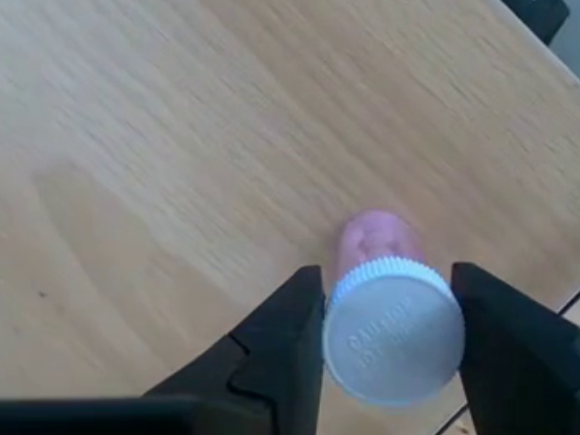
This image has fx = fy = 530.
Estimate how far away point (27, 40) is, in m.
0.147
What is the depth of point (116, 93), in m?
0.149
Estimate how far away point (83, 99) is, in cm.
14.9
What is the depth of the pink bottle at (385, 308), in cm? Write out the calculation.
Real span ≈ 2.3 cm
Opposite edges: (330, 298), (461, 323)
Apparent span = √((461 − 330)² + (323 − 298)²) = 133 px
Distance from the camera = focal length × real span ÷ apparent span = 530 × 2.3 ÷ 133 = 9.2 cm
